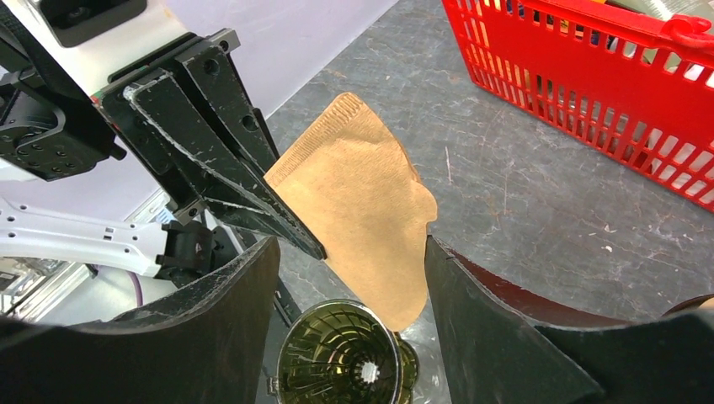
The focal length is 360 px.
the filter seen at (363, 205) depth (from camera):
178 millimetres
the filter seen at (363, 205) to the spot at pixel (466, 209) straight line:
366 millimetres
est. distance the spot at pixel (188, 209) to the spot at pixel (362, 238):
117 millimetres
